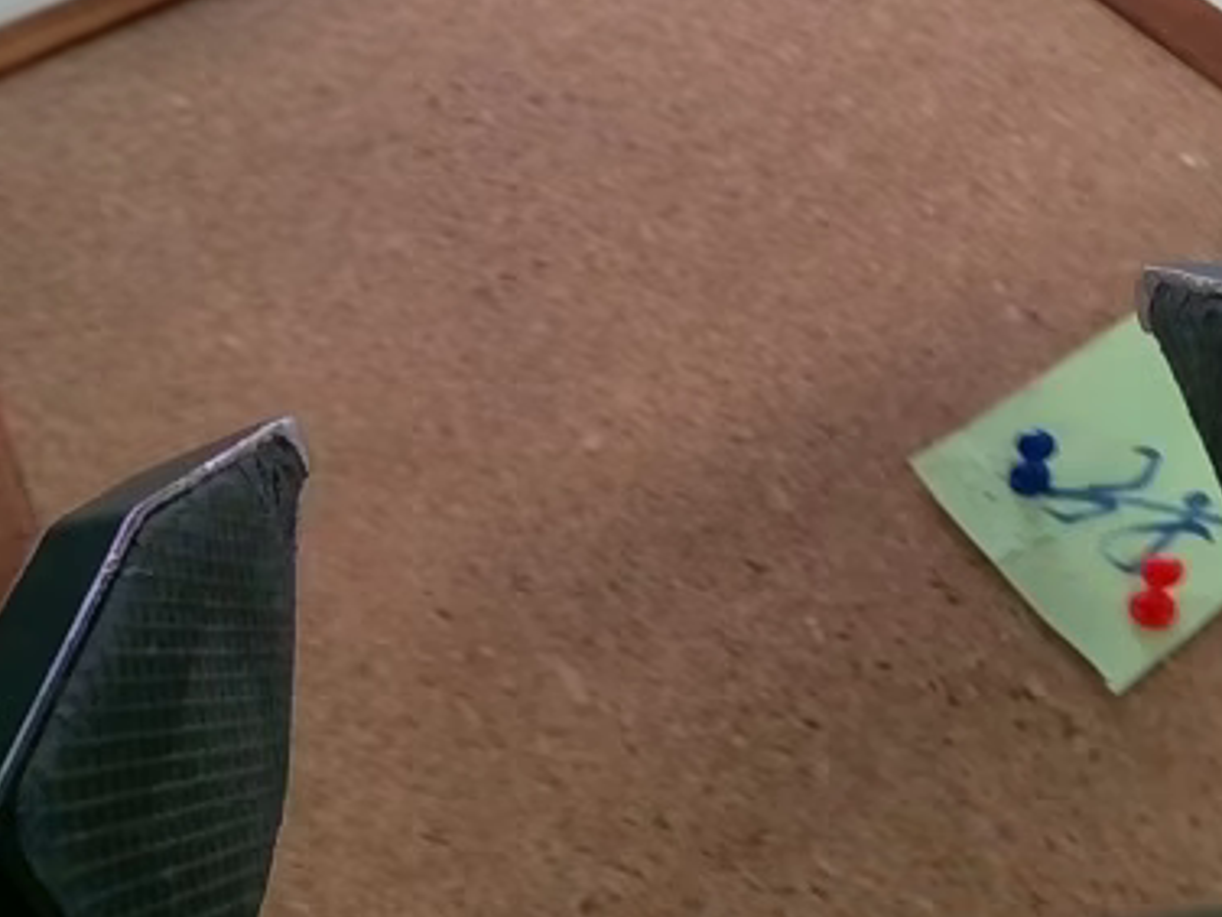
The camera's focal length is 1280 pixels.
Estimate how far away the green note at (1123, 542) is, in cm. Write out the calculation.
True span ≈ 5.4 cm
Opposite edges: (1023, 390), (1187, 640)
Apparent span = √((1187 - 1023)² + (640 - 390)²) = 299 px
Distance = focal length · true span / apparent span = 1280 · 5.4 / 299 = 23.1 cm
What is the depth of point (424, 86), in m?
0.307
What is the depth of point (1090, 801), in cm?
20.0
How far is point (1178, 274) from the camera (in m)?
0.098
